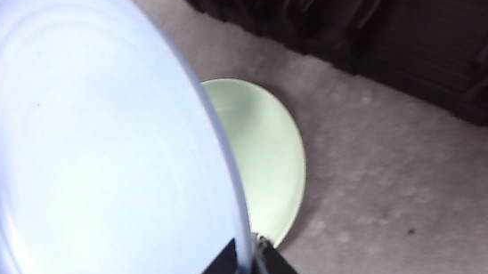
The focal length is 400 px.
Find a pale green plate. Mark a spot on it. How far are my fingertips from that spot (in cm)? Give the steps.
Where the fingertips would meet: at (252, 248), depth: about 13.4 cm
Pale green plate: at (262, 132), depth: about 40.8 cm
Ahead = object depth - fingertip depth = 40.8 - 13.4 = 27.4 cm
Right of the fingertips: about 1.0 cm
Down from the fingertips: about -6.6 cm
Total distance = sqrt(ahead^2 + right^2 + down^2) = sqrt(27.4^2 + 1.0^2 + (-6.6)^2) = 28.2 cm
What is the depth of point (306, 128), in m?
0.392
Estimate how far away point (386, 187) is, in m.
0.349
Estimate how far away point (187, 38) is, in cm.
47.6
